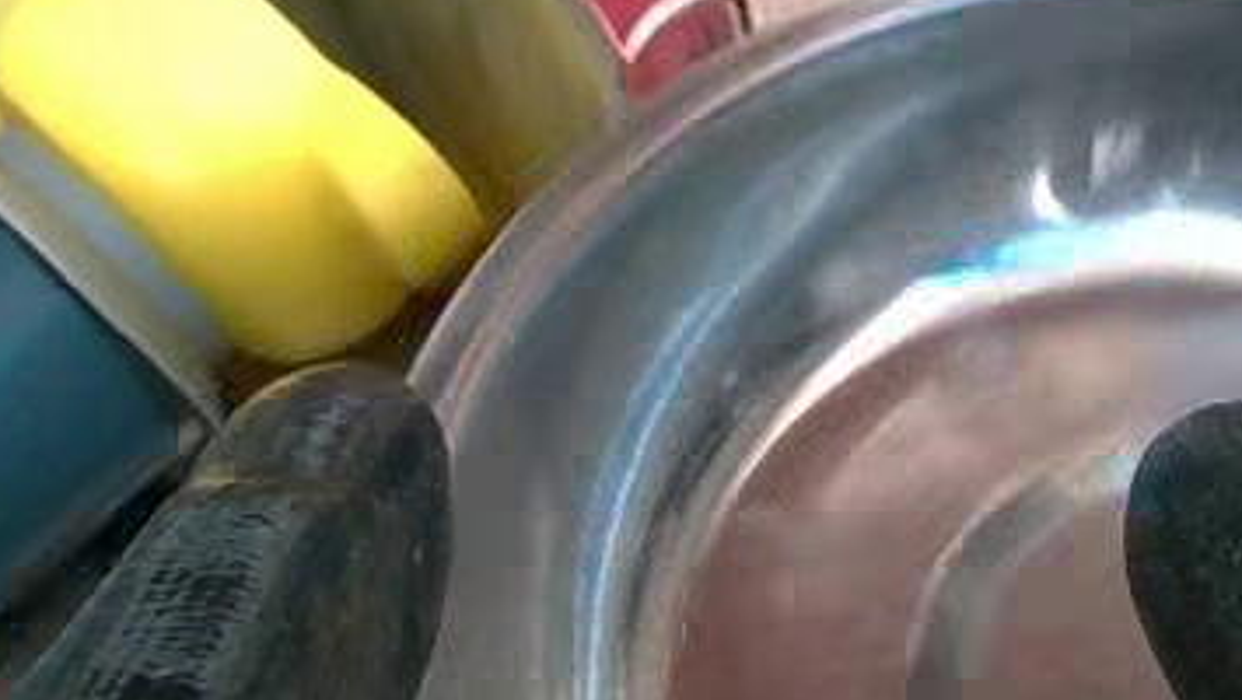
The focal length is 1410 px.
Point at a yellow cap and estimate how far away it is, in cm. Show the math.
Pixel: (257, 166)
Edges: (140, 228), (318, 50)
Size in pixels = √((318 − 140)² + (228 − 50)²) = 252 px
True size ≈ 4.9 cm
Depth = focal length × true size ÷ size in pixels = 1410 × 4.9 ÷ 252 = 27.4 cm
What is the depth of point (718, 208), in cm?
14.1
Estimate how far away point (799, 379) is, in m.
0.146
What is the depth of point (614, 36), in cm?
19.8
